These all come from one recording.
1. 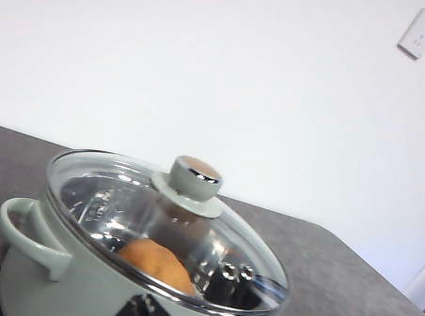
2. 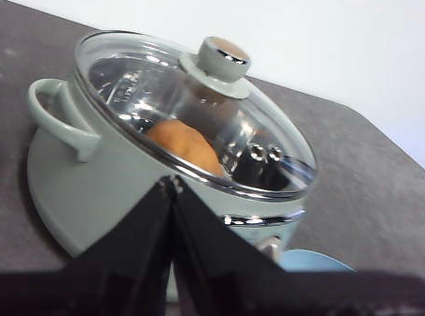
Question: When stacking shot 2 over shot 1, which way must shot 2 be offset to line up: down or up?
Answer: Down

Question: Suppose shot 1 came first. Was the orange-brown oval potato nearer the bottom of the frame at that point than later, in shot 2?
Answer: Yes

